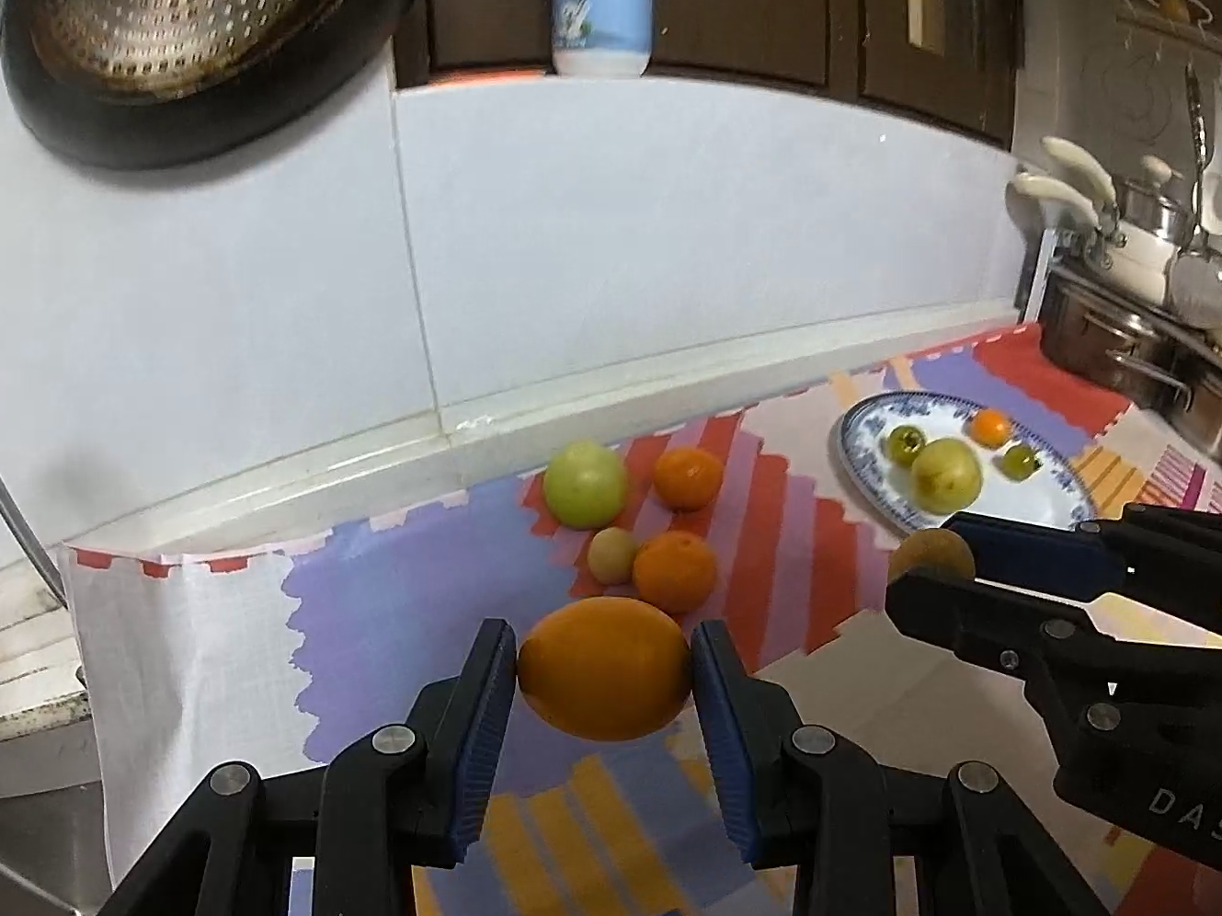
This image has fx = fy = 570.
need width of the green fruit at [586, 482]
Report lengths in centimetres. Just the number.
4.6
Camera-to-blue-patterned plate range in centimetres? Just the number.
32.6
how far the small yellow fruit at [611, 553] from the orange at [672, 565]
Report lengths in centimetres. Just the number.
3.6
